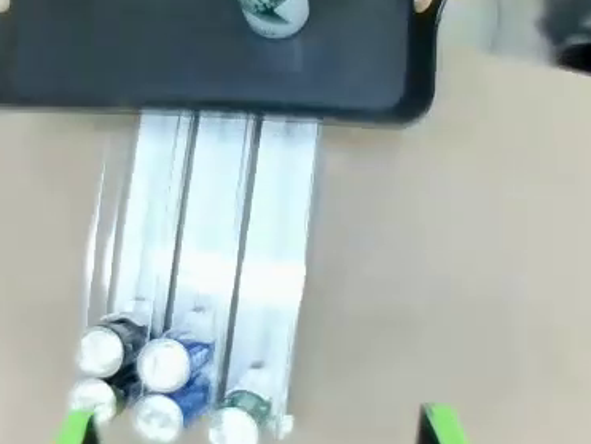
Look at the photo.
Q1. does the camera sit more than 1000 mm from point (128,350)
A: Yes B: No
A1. B

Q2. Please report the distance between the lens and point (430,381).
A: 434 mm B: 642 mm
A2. B

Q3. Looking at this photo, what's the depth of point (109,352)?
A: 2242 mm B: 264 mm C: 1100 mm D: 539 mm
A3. D

